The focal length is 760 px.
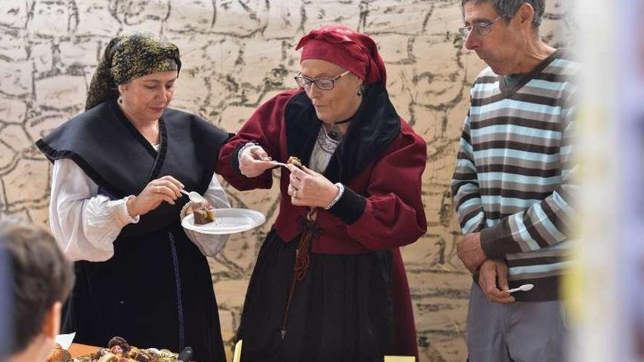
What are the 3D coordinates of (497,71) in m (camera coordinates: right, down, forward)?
(0.63, -0.39, 2.72)

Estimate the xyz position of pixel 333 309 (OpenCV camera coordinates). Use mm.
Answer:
(45, 487, 2867)

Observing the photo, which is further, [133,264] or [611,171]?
[133,264]

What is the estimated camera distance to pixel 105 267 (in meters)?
3.04

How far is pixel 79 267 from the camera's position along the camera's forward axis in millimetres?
3052

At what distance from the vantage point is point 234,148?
3.10 meters

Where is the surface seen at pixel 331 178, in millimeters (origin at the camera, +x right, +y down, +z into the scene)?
(36, -10, 2859)

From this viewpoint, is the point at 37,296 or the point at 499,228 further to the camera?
the point at 499,228

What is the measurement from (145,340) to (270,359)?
1.81ft

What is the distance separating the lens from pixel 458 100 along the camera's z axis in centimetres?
396

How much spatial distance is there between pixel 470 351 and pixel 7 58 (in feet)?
9.60

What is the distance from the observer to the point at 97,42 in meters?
4.13

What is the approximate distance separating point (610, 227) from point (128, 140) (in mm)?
2753

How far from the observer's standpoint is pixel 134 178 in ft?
9.82

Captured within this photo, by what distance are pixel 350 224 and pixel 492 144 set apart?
601mm

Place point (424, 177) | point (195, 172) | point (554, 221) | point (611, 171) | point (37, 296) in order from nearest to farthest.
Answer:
1. point (611, 171)
2. point (37, 296)
3. point (554, 221)
4. point (195, 172)
5. point (424, 177)

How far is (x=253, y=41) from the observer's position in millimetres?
4042

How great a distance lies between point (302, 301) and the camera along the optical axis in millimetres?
2887

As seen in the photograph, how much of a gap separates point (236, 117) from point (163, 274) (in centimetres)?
126

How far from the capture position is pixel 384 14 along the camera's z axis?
394cm

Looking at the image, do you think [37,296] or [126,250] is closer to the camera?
[37,296]

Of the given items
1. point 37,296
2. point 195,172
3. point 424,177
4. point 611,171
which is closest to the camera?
point 611,171

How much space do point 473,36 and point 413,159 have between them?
1.67 feet
